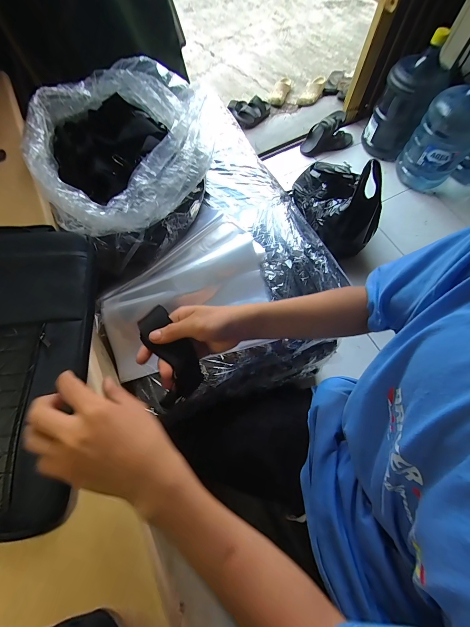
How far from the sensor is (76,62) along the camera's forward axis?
76.4 centimetres

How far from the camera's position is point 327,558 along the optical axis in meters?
0.379

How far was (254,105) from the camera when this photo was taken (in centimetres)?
166.9

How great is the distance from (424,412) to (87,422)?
10.82 inches

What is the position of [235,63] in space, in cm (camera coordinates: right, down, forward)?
(0.1, -194.4, 212.2)

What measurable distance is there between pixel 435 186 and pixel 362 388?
4.998 ft

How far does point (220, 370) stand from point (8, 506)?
0.312 meters

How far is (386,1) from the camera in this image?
102.0 cm

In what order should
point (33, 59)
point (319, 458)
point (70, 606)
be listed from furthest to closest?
point (33, 59) > point (319, 458) > point (70, 606)

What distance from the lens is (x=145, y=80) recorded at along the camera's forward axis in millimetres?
545

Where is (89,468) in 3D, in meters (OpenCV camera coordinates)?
(-0.121, 0.128, 0.226)

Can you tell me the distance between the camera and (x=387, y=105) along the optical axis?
1306mm

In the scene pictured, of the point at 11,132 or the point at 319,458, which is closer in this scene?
the point at 319,458

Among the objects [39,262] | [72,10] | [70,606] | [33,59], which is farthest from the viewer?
[33,59]

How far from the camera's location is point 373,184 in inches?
41.23

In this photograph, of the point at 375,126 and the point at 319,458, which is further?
the point at 375,126

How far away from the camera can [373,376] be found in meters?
0.306

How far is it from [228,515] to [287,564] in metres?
0.081

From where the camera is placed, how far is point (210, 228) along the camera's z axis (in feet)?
1.964

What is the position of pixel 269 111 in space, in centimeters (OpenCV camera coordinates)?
(21.8, -128.5, 173.6)

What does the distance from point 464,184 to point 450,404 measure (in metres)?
1.750

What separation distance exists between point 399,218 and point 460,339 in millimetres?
1438

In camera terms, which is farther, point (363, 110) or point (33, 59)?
point (363, 110)
